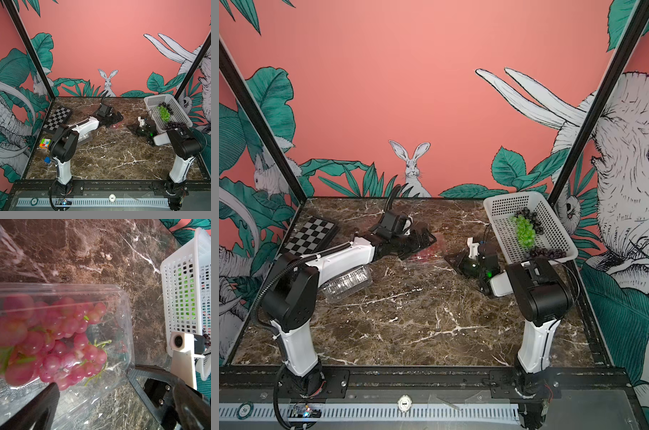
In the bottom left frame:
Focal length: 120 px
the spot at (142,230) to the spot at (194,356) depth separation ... 122 millimetres.
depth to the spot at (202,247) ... 321 millimetres.
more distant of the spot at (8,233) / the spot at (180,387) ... The spot at (8,233).
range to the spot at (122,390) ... 255 millimetres.
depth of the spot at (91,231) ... 201 millimetres.
